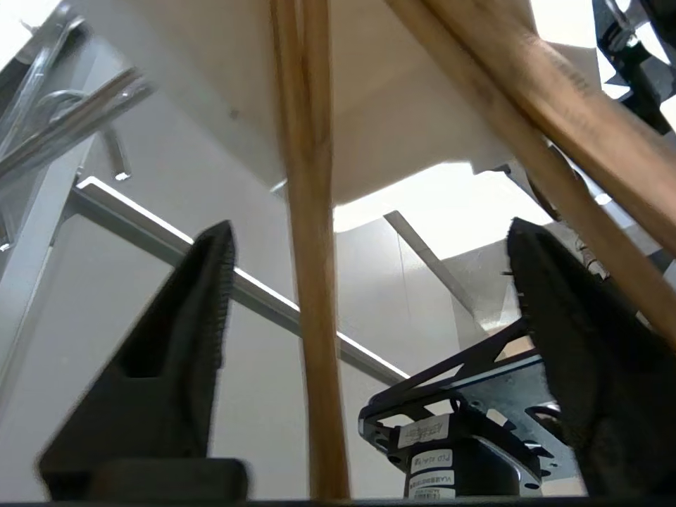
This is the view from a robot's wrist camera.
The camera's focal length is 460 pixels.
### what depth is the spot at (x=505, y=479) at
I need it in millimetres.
The spot at (x=505, y=479) sits about 319 millimetres away.

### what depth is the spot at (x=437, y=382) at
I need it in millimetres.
The spot at (x=437, y=382) sits about 330 millimetres away.

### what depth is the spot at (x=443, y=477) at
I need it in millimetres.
The spot at (x=443, y=477) sits about 300 millimetres away.

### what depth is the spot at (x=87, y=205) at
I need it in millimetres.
The spot at (x=87, y=205) sits about 356 millimetres away.

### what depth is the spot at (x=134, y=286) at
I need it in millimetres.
The spot at (x=134, y=286) sits about 350 millimetres away.

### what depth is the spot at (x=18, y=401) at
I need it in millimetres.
The spot at (x=18, y=401) sits about 259 millimetres away.

